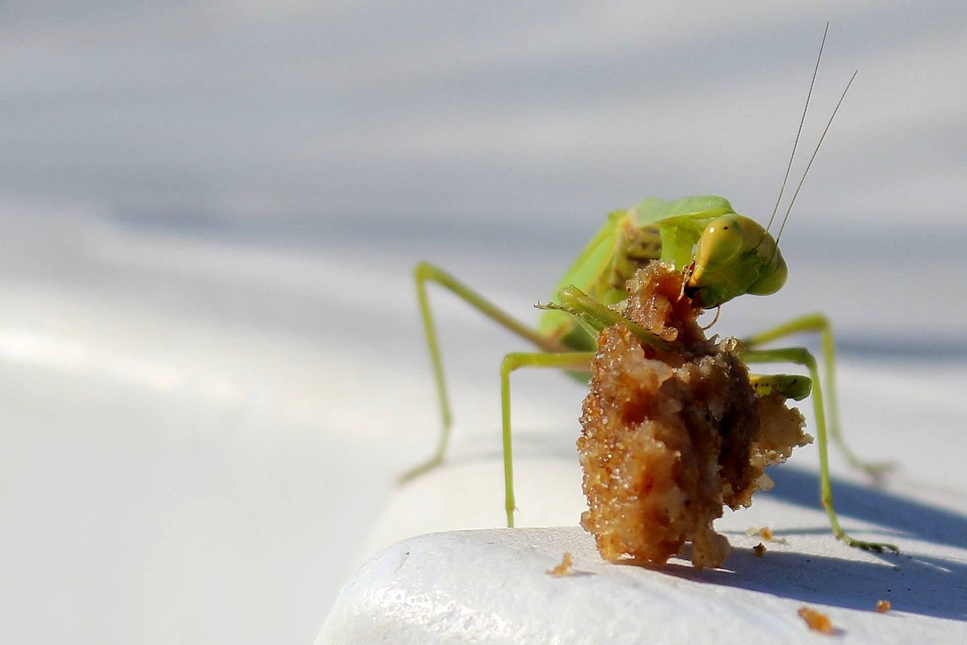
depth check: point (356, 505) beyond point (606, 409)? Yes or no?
yes
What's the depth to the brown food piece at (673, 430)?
about 0.083 metres
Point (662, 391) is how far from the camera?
about 0.084 metres
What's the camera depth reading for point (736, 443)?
about 0.086 metres
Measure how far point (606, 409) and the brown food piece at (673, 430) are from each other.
about 0.005 metres
